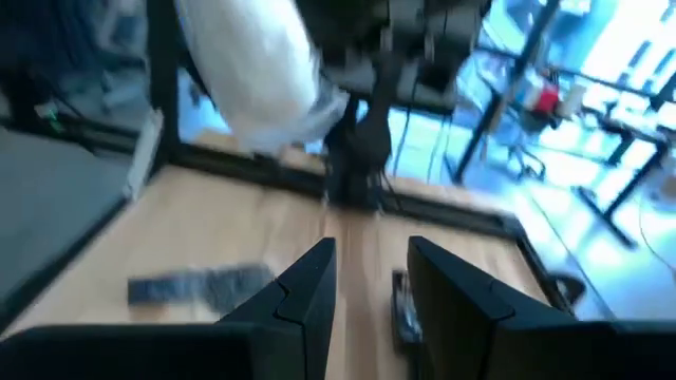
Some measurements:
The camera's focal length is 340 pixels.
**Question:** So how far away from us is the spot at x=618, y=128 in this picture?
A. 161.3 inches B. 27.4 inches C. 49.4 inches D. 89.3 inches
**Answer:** D

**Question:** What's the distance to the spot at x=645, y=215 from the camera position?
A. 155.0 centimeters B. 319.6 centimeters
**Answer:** B

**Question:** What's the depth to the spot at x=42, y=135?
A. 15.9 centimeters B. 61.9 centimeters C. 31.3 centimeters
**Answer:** B

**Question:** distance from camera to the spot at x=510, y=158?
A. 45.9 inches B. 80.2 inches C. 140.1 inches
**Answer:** C

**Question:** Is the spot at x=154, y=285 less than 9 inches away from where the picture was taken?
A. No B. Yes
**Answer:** A

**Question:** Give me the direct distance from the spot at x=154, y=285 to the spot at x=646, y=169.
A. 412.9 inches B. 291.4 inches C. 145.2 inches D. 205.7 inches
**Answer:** C

